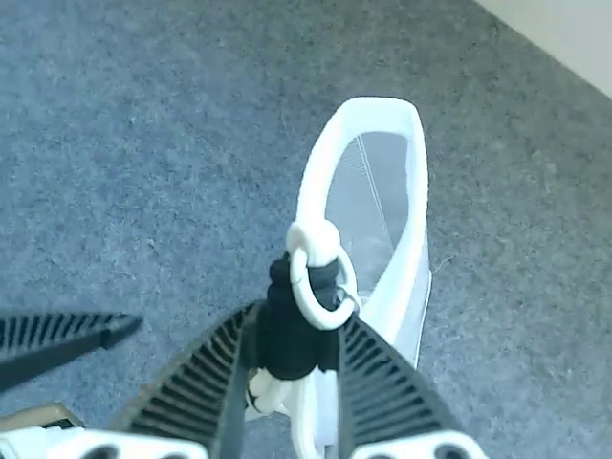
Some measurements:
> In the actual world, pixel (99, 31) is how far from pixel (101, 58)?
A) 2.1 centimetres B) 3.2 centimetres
B)
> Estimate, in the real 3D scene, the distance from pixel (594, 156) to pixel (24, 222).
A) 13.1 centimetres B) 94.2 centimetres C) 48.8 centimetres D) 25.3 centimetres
C)
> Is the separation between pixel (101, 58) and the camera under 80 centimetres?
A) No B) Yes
B)
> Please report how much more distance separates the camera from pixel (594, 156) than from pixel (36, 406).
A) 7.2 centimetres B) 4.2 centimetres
A)
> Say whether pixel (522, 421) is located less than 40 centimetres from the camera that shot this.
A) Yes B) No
A)
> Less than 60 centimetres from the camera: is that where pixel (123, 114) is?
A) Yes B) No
A)
